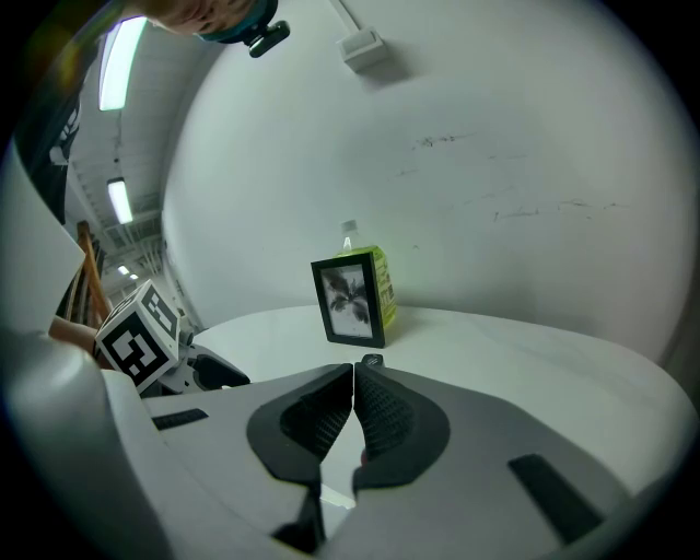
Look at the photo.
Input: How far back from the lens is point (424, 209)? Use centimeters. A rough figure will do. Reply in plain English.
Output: Relative to the camera, point (424, 209) sits at a depth of 28 centimeters.
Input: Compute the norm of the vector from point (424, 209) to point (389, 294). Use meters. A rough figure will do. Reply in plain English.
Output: Between point (424, 209) and point (389, 294), the distance is 0.17 meters.
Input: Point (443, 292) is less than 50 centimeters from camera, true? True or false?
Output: true
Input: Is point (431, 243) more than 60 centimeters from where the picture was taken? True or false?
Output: false
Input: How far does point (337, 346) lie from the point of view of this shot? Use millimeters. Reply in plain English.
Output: From the viewpoint of this photo, point (337, 346) is 290 millimeters away.
